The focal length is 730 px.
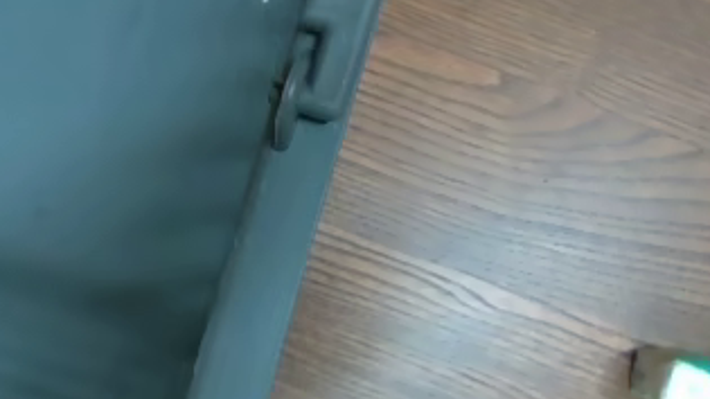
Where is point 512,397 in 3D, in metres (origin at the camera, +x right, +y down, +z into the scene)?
(0.093, 0.117, 0.424)

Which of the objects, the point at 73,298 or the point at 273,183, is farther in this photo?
the point at 73,298

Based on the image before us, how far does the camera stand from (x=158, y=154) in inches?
16.19

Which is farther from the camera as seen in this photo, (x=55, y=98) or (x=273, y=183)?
(x=55, y=98)

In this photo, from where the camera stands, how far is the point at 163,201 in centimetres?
40.8

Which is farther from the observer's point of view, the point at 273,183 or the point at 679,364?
the point at 679,364

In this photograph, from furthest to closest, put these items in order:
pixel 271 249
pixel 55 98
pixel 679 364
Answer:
pixel 55 98 > pixel 679 364 > pixel 271 249

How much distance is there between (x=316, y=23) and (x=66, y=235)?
0.965 feet

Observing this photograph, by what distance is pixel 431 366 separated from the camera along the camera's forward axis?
0.425m

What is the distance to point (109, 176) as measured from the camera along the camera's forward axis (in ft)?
1.343

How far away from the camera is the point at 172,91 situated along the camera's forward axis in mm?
415

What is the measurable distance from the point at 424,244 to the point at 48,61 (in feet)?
0.775

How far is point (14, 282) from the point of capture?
0.403 metres

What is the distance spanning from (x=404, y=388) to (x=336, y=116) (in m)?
0.294

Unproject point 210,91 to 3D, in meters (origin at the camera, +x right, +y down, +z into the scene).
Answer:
(-0.080, -0.060, 0.416)

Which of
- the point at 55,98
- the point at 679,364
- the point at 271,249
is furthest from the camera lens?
the point at 55,98

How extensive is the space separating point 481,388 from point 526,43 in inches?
8.22

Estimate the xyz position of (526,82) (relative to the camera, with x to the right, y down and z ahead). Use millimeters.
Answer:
(104, -71, 443)

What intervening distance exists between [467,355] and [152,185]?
0.204 metres

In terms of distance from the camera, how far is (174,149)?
41.2cm

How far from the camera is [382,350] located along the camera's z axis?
42.5 cm

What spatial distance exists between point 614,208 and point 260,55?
0.746 ft

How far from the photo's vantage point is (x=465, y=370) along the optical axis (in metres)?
0.425
